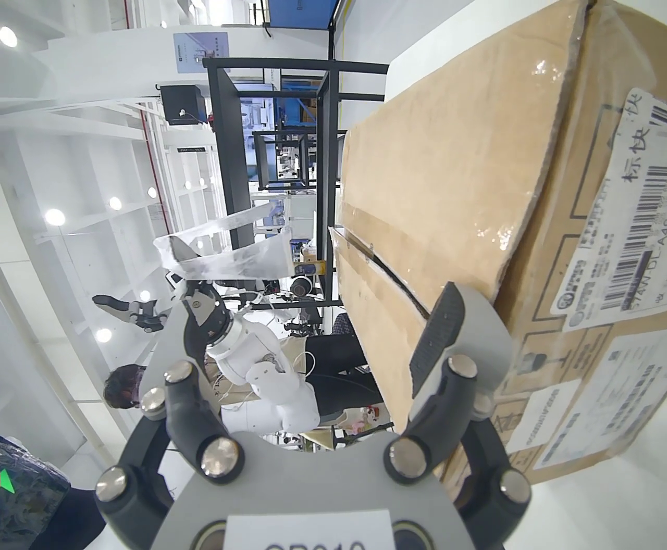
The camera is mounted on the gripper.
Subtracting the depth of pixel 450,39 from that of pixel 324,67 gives 36.2 centimeters.
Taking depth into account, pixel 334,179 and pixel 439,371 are 78.9 centimeters apart.
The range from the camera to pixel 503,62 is 7.5 centimeters.
